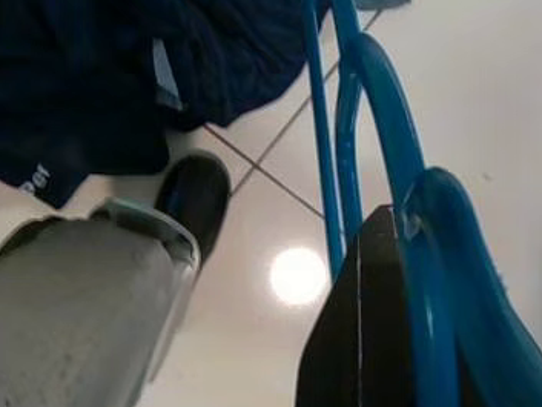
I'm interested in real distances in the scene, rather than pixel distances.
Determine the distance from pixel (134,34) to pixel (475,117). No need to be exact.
14 in
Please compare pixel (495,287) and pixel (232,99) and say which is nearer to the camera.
pixel (495,287)
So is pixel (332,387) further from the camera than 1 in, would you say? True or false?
true
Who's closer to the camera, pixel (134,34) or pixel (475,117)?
pixel (134,34)
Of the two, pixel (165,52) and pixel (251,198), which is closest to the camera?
pixel (165,52)
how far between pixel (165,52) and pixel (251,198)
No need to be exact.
7 in
